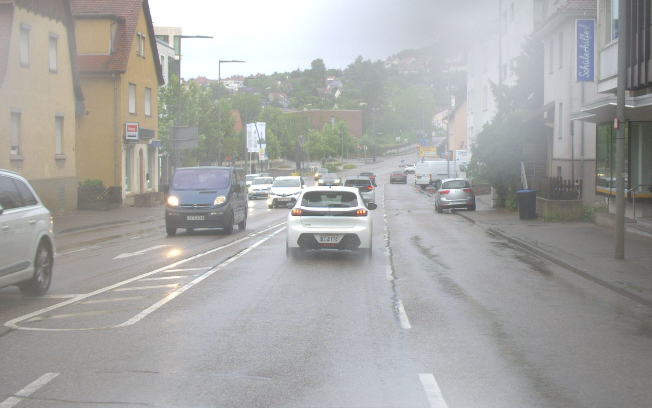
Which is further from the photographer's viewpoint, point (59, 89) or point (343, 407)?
point (59, 89)

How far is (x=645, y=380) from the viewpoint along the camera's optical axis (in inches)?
377

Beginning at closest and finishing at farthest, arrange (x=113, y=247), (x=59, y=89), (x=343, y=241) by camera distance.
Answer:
(x=343, y=241), (x=113, y=247), (x=59, y=89)

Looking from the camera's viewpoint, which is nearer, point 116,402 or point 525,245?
point 116,402

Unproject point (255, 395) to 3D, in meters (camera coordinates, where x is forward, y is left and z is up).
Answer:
(8.60, 0.50, -1.43)

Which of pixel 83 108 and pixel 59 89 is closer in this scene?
pixel 59 89

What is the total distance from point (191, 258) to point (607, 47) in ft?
62.0

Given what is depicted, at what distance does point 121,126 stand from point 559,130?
66.7 ft

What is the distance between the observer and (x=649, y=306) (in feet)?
48.9

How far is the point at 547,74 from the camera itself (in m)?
53.7

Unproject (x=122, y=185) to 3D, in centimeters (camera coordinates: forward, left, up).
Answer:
(5488, 951, 66)

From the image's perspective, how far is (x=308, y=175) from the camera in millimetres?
61526

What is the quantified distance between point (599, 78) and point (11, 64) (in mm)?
18953

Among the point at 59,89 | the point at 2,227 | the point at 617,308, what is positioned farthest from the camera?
the point at 59,89

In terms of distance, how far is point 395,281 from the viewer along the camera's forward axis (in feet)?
61.3

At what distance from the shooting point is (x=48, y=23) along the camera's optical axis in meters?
41.6

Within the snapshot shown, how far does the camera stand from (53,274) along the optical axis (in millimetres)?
15538

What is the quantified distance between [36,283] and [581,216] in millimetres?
28570

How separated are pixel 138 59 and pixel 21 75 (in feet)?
53.1

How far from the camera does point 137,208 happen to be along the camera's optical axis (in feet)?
181

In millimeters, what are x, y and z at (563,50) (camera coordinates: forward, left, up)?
(50473, -10395, 6413)

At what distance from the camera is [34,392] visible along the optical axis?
8.73 meters

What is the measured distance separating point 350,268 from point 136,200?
35.0 meters
